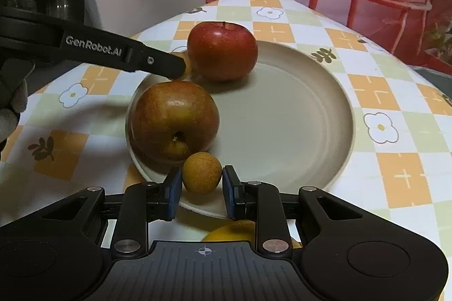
If a point cloud filter discards everything beyond a cutoff distance, which of the red apple at [222, 51] or the yellow fruit at [227, 233] could survive while the other is cut? The yellow fruit.
If you convert top-origin pixel y to y-up coordinates using y' = height - y, which has the larger y', the yellow fruit at [227, 233] or the brownish apple at [175, 122]? The brownish apple.
If a flash went off at the camera, which object would its light reach first, the red apple at [222, 51] or the yellow fruit at [227, 233]? The yellow fruit.
